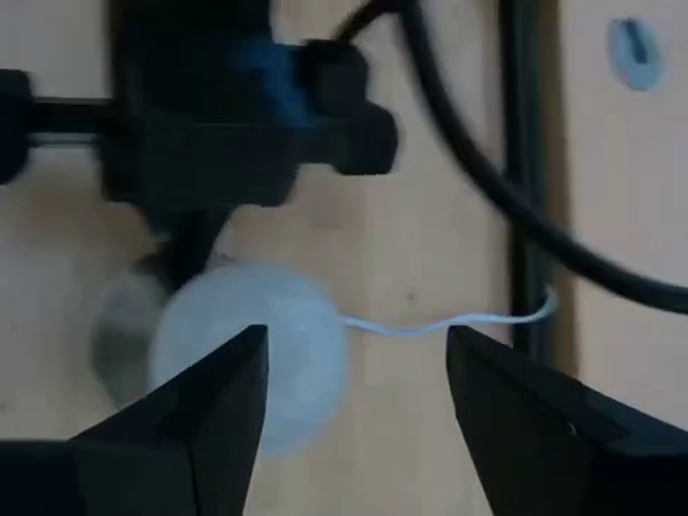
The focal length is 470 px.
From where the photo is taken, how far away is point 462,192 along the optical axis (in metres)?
0.351

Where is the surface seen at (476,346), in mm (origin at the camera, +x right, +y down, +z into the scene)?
(26, 17, 93)

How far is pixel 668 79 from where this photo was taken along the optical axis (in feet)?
1.576

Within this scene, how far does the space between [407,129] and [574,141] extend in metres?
0.164

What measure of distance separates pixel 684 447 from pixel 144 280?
0.785 feet

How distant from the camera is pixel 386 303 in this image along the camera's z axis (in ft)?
1.025

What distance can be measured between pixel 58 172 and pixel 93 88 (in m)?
0.051

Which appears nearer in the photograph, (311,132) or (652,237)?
(311,132)

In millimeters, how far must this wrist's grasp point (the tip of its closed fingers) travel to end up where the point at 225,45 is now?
93

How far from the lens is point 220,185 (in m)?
0.137

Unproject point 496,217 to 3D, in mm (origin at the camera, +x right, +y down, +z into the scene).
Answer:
(115, -31, 364)

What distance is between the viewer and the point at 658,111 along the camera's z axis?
0.468 meters

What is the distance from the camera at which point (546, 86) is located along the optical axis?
0.394 meters

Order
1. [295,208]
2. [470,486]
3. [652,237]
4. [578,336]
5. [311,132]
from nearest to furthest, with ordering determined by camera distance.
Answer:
[311,132], [295,208], [470,486], [578,336], [652,237]

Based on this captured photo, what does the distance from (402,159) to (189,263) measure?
0.177 metres

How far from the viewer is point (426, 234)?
332 mm

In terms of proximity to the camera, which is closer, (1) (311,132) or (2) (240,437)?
(2) (240,437)

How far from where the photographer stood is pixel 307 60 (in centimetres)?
14.2

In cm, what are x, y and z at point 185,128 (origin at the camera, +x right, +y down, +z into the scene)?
(-4.2, -3.5, 12.2)

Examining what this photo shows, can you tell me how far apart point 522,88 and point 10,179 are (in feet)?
1.171

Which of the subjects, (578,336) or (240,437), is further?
(578,336)

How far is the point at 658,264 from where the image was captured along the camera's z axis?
0.442 metres

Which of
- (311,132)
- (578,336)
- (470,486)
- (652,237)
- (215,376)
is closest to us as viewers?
(215,376)

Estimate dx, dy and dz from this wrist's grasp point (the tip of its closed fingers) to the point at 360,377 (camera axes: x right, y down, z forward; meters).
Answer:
(0.007, 0.057, 0.188)

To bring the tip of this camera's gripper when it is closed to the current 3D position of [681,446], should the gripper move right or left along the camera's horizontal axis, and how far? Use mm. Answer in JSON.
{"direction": "right", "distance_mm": 38}

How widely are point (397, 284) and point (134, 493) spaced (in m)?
0.281

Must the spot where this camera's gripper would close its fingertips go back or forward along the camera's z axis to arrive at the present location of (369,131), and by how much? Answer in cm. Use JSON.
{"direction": "forward", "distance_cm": 8.8}
